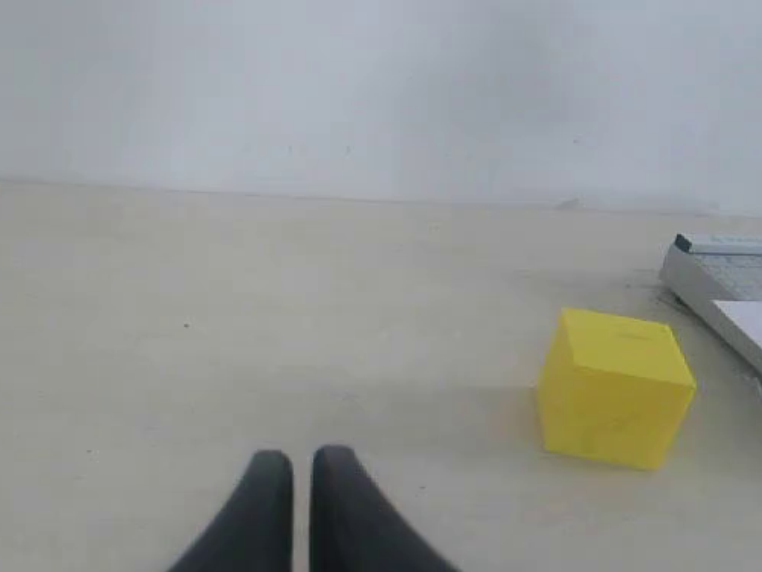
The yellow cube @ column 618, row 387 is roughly 3.2 inches across.
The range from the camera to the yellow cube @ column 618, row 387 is 15.3 inches.
